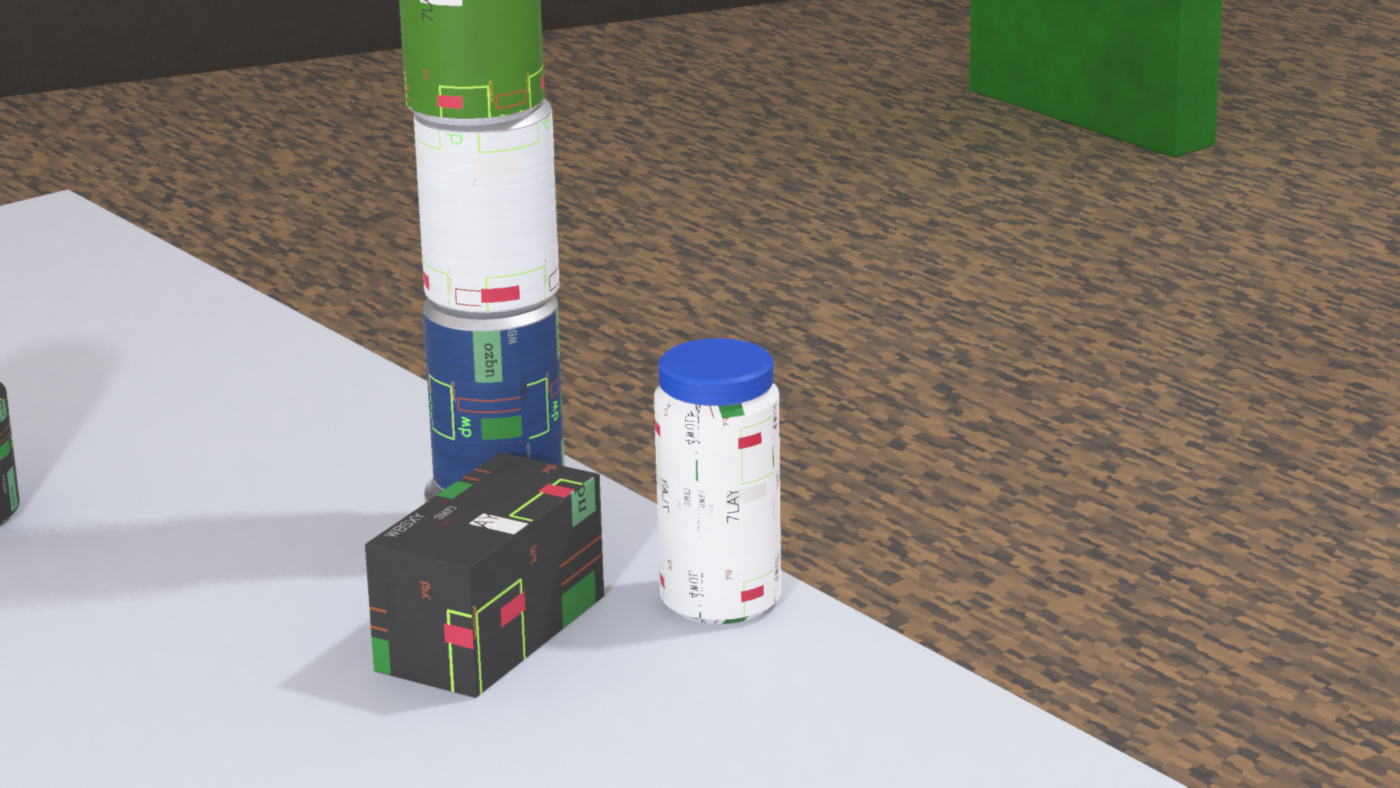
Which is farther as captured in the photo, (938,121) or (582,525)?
(938,121)

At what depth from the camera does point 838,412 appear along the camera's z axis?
12.277 feet

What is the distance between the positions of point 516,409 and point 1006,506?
74.56 inches

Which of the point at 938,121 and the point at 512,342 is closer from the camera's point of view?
the point at 512,342

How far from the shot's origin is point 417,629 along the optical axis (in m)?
1.541

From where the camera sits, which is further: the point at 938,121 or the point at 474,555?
the point at 938,121

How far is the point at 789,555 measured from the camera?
337.5 centimetres

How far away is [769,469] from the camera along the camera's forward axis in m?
1.583

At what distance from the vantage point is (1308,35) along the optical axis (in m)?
5.201

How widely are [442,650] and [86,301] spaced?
636 mm

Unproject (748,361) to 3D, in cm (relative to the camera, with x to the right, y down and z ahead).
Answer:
(2.5, -1.7, 157.3)

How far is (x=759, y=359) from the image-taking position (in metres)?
1.575

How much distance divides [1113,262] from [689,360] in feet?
8.851

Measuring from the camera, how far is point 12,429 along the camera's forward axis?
1869 mm

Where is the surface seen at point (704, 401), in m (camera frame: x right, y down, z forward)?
(0.002, 0.004, 1.555)

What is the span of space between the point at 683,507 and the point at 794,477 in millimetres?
1990

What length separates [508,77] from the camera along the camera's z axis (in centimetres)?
157.6
